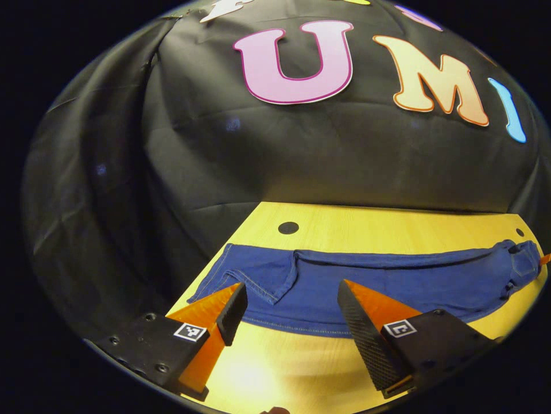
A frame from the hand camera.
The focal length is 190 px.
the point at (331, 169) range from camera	46.2 centimeters
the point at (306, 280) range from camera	30.8 centimeters
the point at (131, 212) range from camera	52.1 centimeters
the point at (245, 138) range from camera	48.9 centimeters
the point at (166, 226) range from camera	65.6 centimeters
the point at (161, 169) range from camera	59.1 centimeters
